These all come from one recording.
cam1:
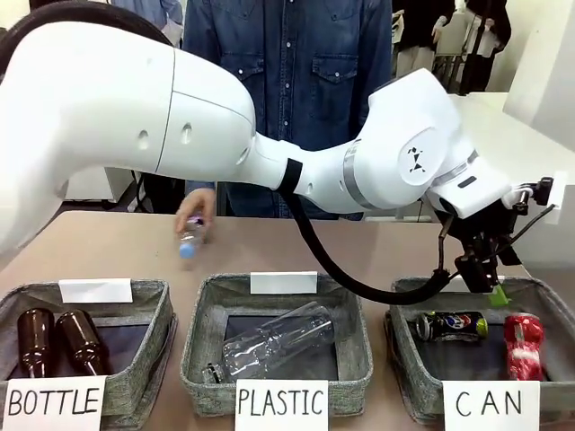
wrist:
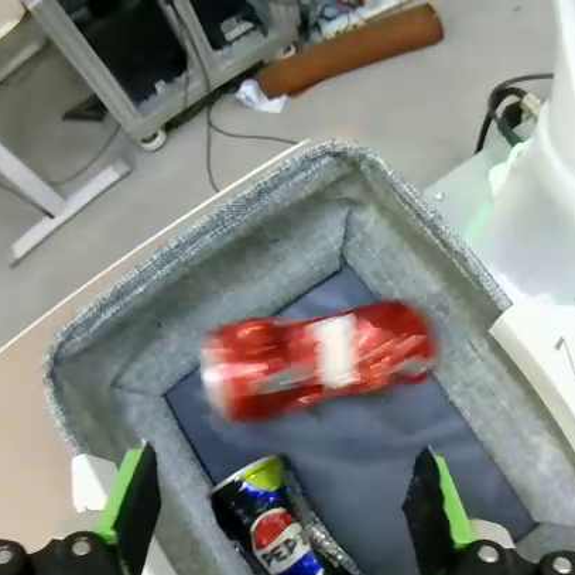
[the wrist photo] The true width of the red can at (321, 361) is 46 mm.
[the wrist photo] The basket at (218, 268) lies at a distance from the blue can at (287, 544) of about 165 mm.
